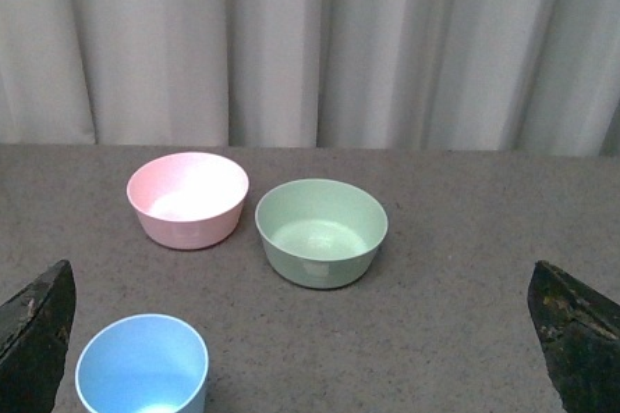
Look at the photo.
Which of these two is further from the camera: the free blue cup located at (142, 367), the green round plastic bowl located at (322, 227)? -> the green round plastic bowl
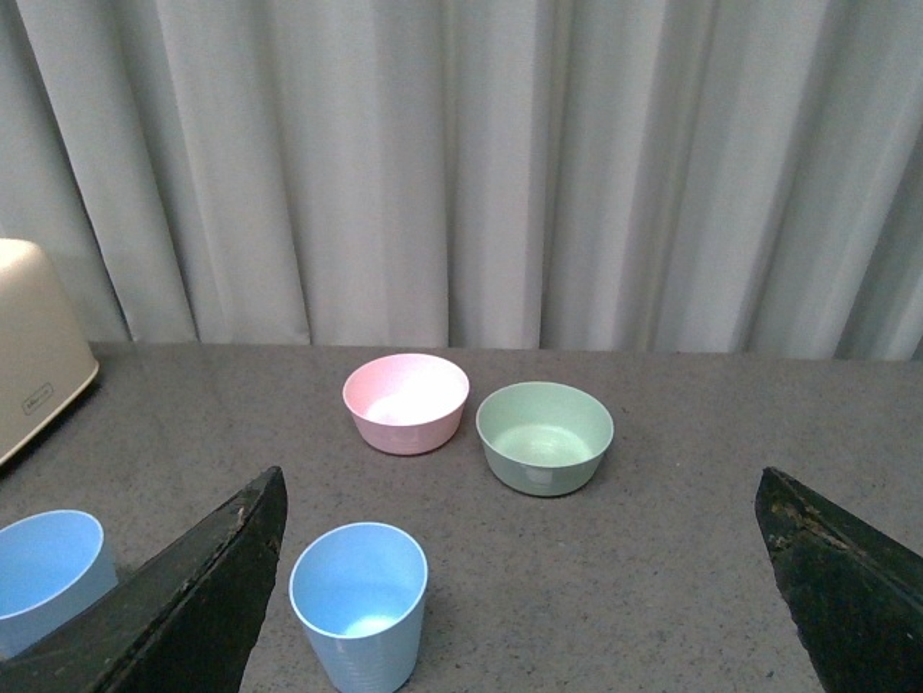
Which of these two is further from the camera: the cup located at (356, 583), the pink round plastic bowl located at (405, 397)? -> the pink round plastic bowl
